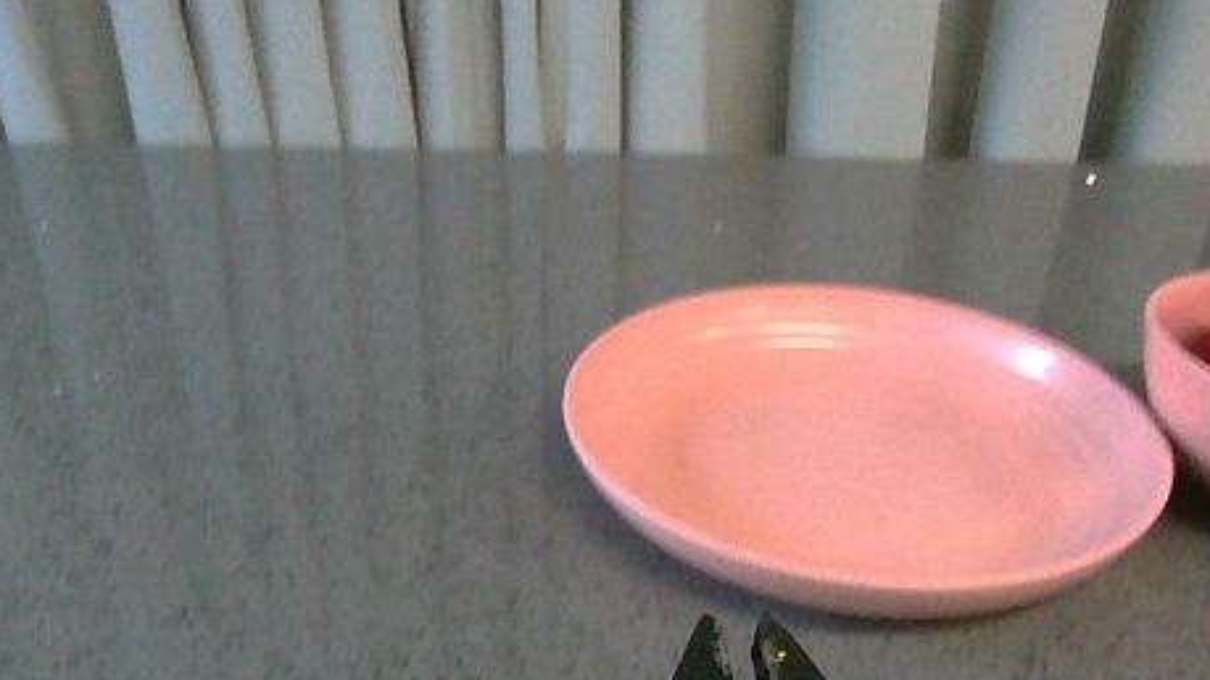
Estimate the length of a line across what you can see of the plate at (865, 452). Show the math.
Physical size ≈ 17.9 cm
Edge pixels: (564, 414), (1168, 489)
Size in pixels = √((1168 − 564)² + (489 − 414)²) = 609 px
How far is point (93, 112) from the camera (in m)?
0.731
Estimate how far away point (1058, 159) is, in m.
0.728
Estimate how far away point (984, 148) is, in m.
0.742
